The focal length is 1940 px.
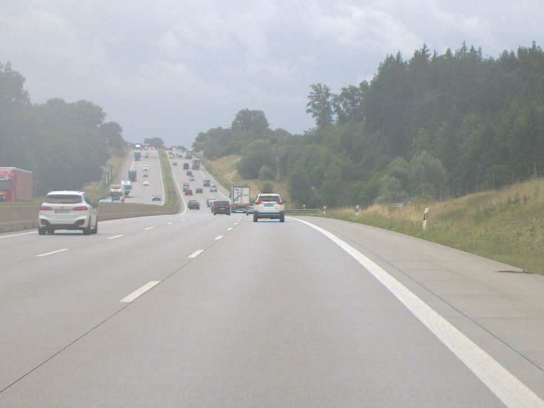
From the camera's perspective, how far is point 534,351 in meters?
18.5

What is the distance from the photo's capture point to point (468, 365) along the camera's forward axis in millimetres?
16935

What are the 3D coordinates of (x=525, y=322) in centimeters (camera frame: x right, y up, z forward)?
(293, -136, 2233)

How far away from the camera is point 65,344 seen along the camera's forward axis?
61.2ft

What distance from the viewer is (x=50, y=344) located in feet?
61.6

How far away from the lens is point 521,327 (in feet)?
70.6

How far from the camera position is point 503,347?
18.7 m

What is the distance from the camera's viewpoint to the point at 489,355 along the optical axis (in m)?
17.9

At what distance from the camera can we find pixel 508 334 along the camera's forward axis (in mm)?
20628

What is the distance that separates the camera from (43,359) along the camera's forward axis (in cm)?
1722
